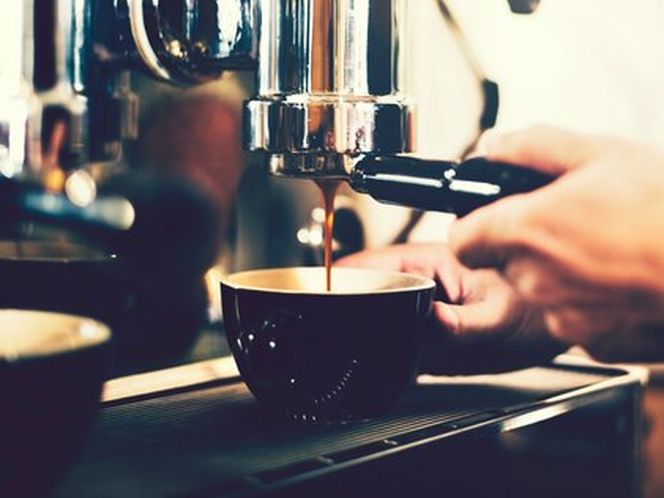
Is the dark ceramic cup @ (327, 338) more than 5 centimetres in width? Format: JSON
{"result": true}
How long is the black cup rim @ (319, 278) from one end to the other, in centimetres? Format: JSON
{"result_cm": 9.5}
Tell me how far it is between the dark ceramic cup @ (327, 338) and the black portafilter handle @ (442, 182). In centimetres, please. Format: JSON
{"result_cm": 8.0}
